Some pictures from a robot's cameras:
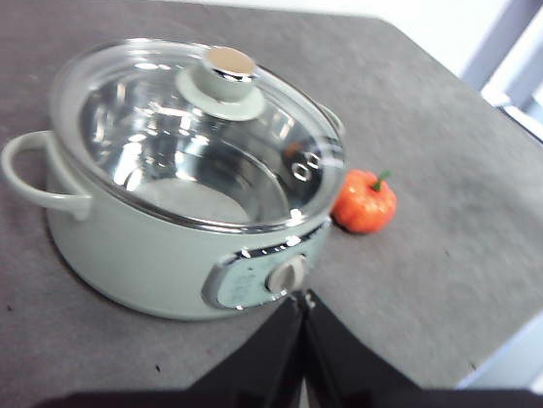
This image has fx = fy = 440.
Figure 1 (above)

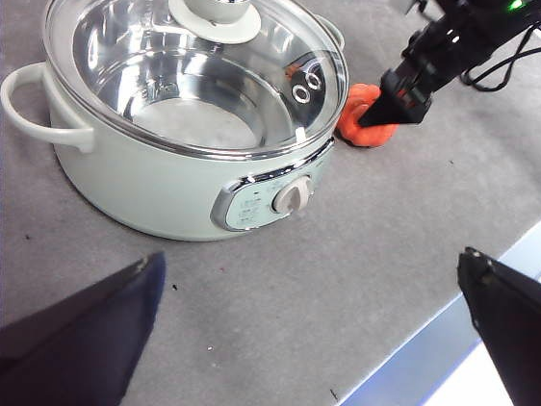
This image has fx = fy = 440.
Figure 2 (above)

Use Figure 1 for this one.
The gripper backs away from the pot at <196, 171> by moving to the right.
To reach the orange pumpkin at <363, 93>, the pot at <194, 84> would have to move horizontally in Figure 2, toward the right.
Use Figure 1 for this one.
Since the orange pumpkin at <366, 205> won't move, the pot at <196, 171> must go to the right in the image to meet it.
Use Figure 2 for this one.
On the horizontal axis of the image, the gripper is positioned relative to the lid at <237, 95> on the right.
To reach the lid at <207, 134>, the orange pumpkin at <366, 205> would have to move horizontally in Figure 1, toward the left.
